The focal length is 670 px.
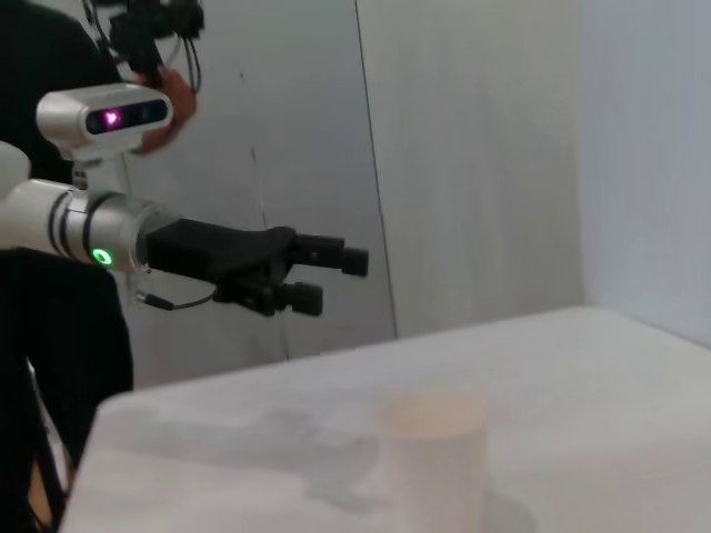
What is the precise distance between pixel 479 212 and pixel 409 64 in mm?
408

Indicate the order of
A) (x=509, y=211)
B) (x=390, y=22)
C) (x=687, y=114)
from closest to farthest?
(x=687, y=114)
(x=509, y=211)
(x=390, y=22)

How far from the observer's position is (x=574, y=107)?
782 millimetres

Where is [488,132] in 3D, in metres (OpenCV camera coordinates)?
(0.251, -0.272, 1.352)

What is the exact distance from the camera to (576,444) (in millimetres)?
509

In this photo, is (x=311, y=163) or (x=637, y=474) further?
(x=311, y=163)

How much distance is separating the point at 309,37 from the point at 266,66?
0.429 feet

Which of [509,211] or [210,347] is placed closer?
[509,211]

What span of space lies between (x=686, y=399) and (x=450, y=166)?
992mm

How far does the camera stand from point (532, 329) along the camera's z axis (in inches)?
30.20

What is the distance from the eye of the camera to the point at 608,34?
70.5 cm

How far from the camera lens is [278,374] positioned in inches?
27.95

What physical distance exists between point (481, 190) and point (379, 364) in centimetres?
77.7

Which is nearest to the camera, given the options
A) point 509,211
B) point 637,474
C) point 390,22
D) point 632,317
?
point 637,474

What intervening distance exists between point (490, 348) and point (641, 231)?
0.199m

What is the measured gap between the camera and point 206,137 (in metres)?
1.653

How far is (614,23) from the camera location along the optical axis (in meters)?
0.693

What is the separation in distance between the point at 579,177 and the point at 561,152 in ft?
1.348

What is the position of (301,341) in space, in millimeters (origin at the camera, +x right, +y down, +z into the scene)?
(-166, 198, 1817)

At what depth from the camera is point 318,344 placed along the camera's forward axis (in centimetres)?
183.1

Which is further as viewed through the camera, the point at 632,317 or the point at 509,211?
the point at 509,211

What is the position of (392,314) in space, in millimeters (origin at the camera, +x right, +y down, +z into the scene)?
(83, 130, 1870)

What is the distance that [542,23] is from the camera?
46.46 inches
